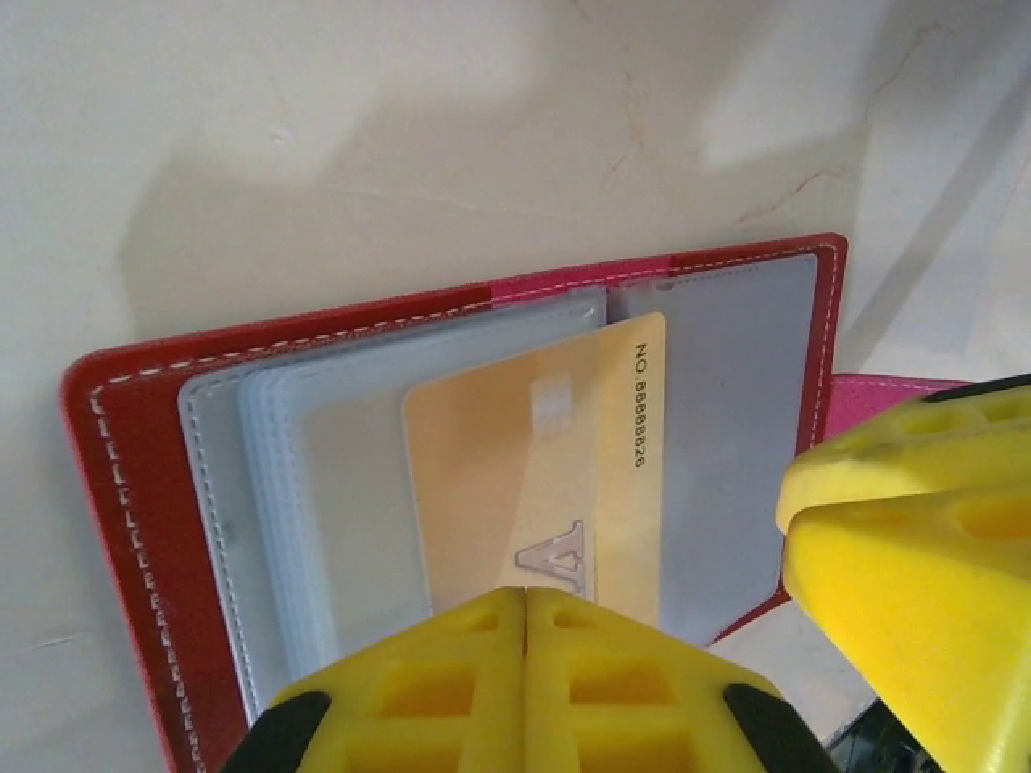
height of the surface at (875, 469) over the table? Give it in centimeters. Its height is 4.2 centimetres.
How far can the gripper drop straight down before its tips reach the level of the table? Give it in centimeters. I'd estimate 2.5 centimetres.
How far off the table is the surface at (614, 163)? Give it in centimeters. Its height is 0.0 centimetres.
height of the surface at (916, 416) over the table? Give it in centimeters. Its height is 4.0 centimetres.
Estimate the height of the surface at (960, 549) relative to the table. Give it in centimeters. Its height is 6.4 centimetres.
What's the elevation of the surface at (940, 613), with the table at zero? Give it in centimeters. Its height is 6.4 centimetres.
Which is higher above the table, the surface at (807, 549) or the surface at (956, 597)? The surface at (956, 597) is higher.
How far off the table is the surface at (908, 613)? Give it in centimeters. It's 6.1 centimetres up.
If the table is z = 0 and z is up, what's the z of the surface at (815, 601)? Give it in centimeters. Its height is 4.7 centimetres.
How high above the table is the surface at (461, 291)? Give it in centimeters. Its height is 0.0 centimetres.
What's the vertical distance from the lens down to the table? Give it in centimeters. It's 8.6 centimetres up.
